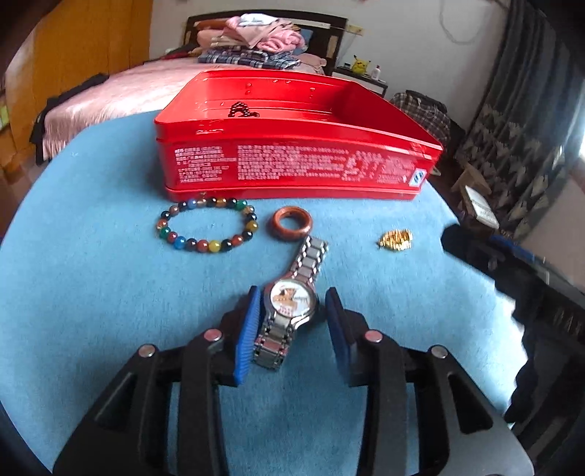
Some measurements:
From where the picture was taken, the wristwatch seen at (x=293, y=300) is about 114mm away.
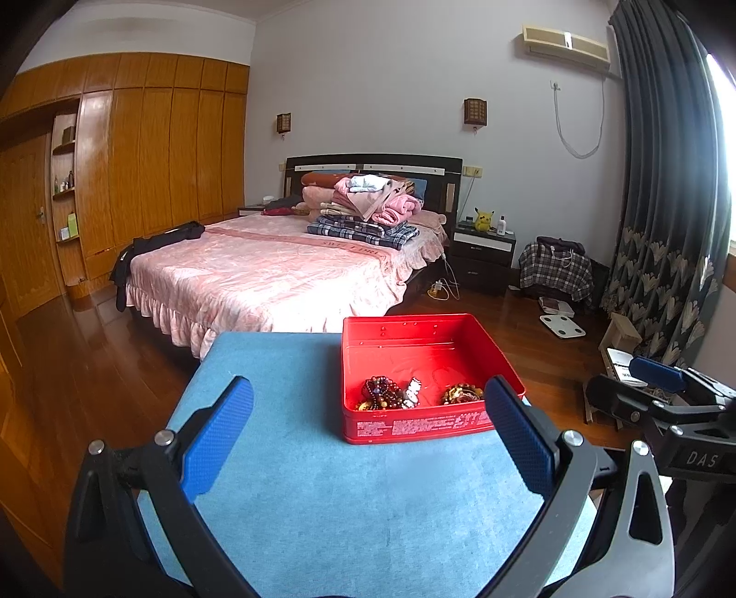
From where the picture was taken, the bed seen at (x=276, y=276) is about 971mm away.
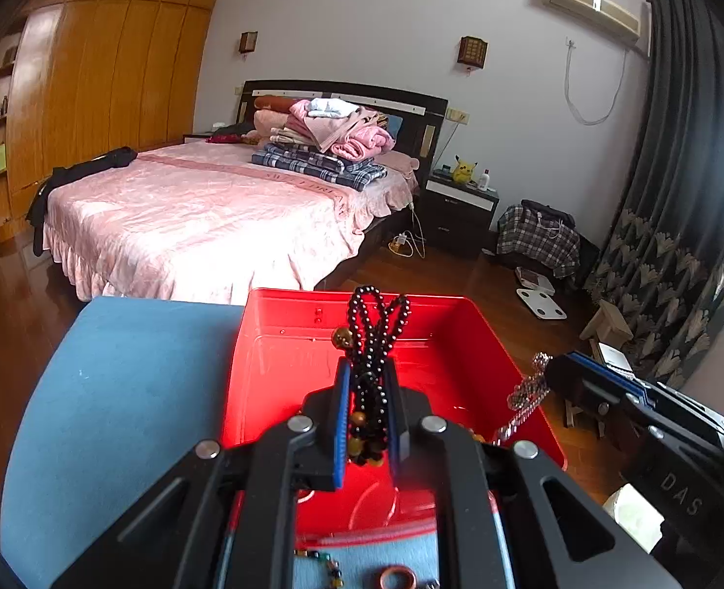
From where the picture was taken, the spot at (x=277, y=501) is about 50mm away.
